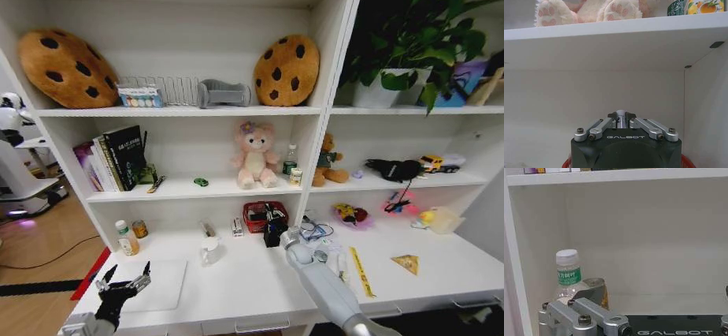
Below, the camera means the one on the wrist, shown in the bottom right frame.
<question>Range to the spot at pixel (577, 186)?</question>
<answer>71.6 cm</answer>
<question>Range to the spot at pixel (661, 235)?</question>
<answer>71.1 cm</answer>
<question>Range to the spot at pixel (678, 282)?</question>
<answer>74.2 cm</answer>
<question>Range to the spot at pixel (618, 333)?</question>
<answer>14.9 cm</answer>
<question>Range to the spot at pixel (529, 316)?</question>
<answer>57.4 cm</answer>
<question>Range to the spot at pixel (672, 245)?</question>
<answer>71.4 cm</answer>
